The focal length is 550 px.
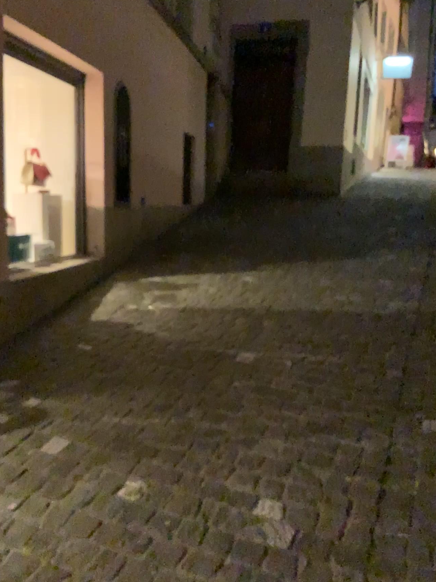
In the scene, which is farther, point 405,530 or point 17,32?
point 17,32

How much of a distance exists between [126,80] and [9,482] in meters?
3.82

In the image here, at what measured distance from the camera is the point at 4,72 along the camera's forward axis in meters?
4.21

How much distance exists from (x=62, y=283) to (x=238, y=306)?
4.11 feet

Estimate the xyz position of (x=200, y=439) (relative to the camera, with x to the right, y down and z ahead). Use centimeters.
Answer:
(-7, 60, 224)

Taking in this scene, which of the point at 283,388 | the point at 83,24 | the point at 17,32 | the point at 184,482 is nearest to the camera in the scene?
the point at 184,482

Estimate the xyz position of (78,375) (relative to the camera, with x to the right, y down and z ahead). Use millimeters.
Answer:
(-704, 424, 2779)

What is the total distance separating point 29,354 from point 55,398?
558mm

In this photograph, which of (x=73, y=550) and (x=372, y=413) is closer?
(x=73, y=550)

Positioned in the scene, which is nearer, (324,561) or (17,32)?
(324,561)

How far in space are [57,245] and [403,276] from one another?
2852mm

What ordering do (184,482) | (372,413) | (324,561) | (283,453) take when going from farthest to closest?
(372,413) → (283,453) → (184,482) → (324,561)

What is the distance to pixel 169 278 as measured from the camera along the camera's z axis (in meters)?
4.47

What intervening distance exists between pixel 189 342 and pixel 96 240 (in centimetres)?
187

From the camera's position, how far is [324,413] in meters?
2.44

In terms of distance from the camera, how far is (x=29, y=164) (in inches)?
172

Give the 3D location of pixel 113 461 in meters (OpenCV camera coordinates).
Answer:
(-0.39, 0.64, 2.08)

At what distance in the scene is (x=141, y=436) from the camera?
7.40ft

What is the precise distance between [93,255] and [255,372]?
7.61 feet

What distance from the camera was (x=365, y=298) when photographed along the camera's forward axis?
3.97m

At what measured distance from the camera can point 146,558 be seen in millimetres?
1645

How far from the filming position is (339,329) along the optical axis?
11.1 ft

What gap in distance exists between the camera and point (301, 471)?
2.04 m
